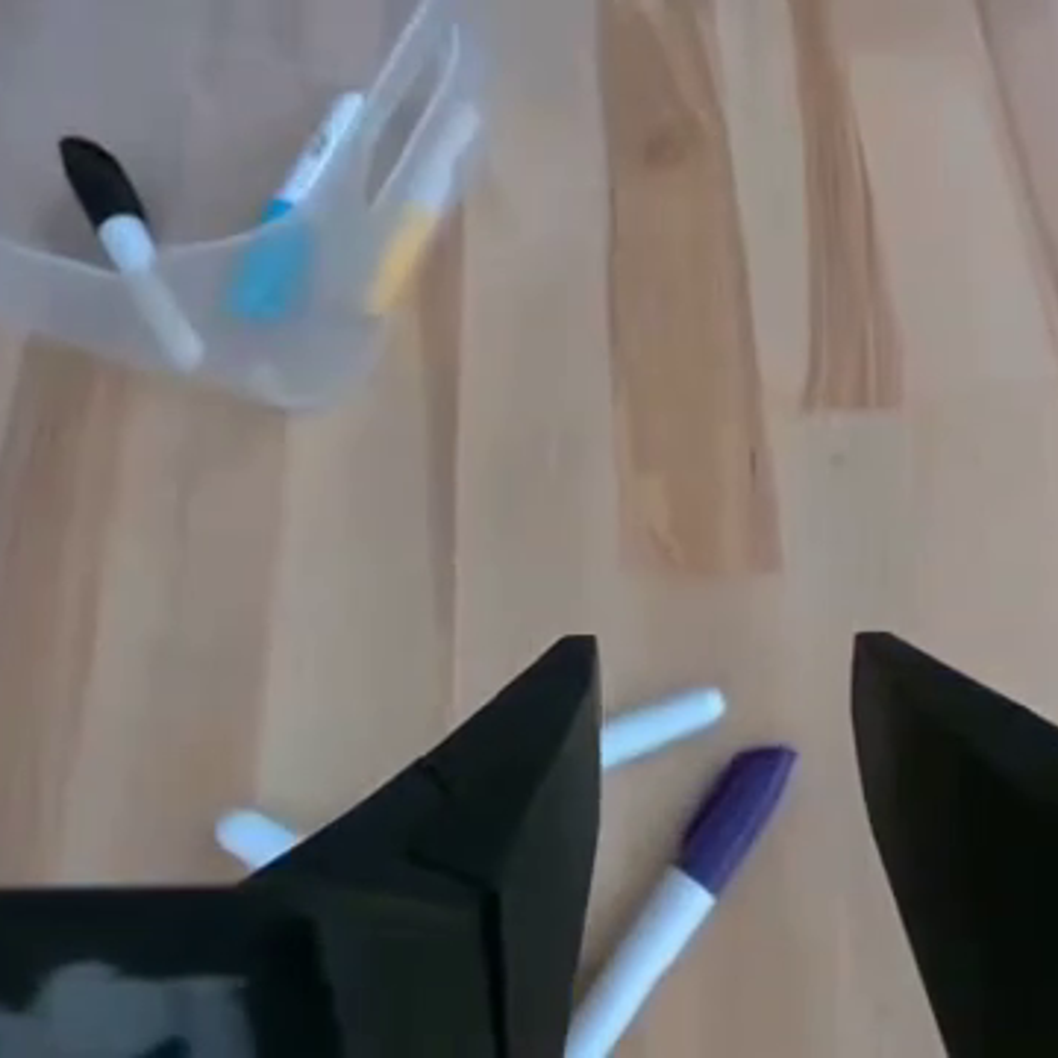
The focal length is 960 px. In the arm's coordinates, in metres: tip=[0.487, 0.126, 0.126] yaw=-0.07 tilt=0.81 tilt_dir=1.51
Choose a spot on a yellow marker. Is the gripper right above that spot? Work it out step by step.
Yellow marker: at (430, 195)
Spot straight below the gripper: (707, 840)
Offset right in the image ≈ -0.081 m
Offset up in the image ≈ 0.187 m
Image right, in the arm's axes = (cos(yaw), sin(yaw)) = (cos(-0.07), sin(-0.07)) = (0.998, -0.070)
Image up, in the arm's axes = (-sin(yaw), cos(yaw)) = (0.070, 0.998)
Move = offset right × image right + offset up × image up = -0.081 × (0.998, -0.070) + 0.187 × (0.070, 0.998) = (-0.068, 0.192) m
Target = tip + move = (0.487, 0.126) + (-0.068, 0.192) = (0.419, 0.318) m
Length of the move = √((-0.068)² + 0.192²) = 0.204 m
Lined up (within 0.02 m)? 0.204 ≥ 0.02, so no
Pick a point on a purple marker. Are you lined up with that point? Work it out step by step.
Purple marker: at (742, 797)
Spot straight below the gripper: (707, 840)
Offset right in the image ≈ 0.008 m
Offset up in the image ≈ 0.010 m
Image right, in the arm's axes = (cos(yaw), sin(yaw)) = (cos(-0.07), sin(-0.07)) = (0.998, -0.070)
Image up, in the arm's axes = (-sin(yaw), cos(yaw)) = (0.070, 0.998)
Move = offset right × image right + offset up × image up = 0.008 × (0.998, -0.070) + 0.010 × (0.070, 0.998) = (0.009, 0.009) m
Target = tip + move = (0.487, 0.126) + (0.009, 0.009) = (0.496, 0.135) m
Length of the move = √(0.009² + 0.009²) = 0.013 m
Lined up (within 0.02 m)? 0.013 < 0.02, so yes
